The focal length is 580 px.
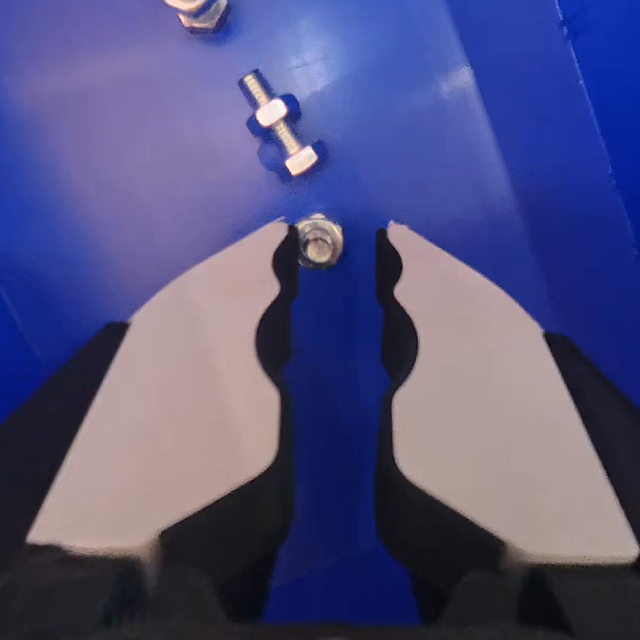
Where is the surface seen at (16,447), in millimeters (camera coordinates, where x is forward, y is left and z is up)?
(76, 38, -15)

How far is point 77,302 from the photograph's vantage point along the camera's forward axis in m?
0.18

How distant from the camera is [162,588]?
2.42 inches

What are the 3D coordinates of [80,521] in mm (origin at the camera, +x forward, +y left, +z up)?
(68, 27, -22)

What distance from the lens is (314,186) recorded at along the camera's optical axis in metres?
0.17

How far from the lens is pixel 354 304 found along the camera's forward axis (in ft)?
0.59

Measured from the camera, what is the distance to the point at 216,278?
106 mm

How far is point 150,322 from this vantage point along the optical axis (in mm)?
96

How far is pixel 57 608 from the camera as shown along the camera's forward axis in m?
0.06

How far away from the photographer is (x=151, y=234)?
174 millimetres

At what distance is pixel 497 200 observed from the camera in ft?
0.56
